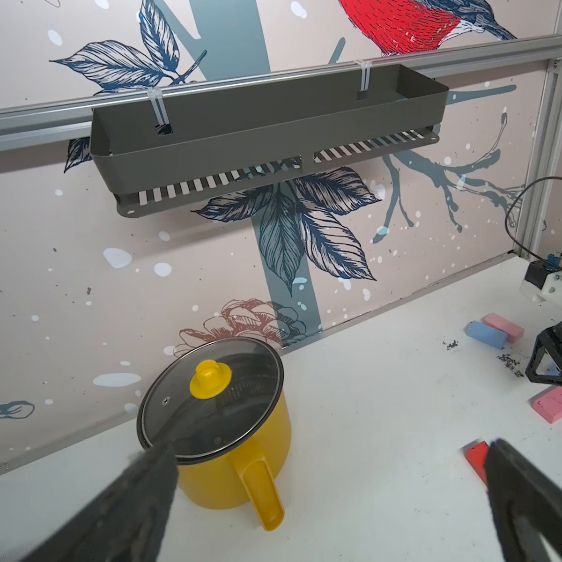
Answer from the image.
Q1. Distance of the yellow pot at (x=216, y=401) from the gripper fingertips?
A1. 30.7 cm

